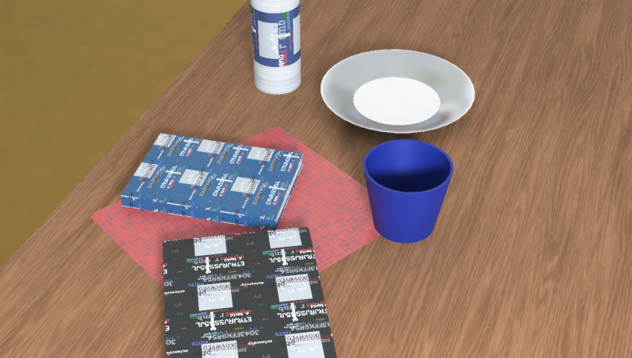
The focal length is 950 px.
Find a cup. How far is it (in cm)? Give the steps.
Location: (407, 175)
Edges: (384, 237), (416, 140)
Span in the image = √((416 − 384)² + (237 − 140)²) = 102 px
Actual span ≈ 10.7 cm
Depth = focal length × actual span / span in the image = 950 × 10.7 / 102 = 99.7 cm
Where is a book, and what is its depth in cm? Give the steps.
Location: (215, 181)
Edges: (138, 168), (291, 192)
Span in the image = √((291 − 138)² + (192 − 168)²) = 155 px
Actual span ≈ 17.7 cm
Depth = focal length × actual span / span in the image = 950 × 17.7 / 155 = 108.5 cm
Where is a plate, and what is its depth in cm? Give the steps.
Location: (397, 91)
Edges: (320, 90), (474, 90)
Span in the image = 474 − 320 = 154 px
Actual span ≈ 18.9 cm
Depth = focal length × actual span / span in the image = 950 × 18.9 / 154 = 116.6 cm
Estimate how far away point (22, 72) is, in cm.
295.1
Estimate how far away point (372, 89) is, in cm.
120.8
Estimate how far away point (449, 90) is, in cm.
119.4
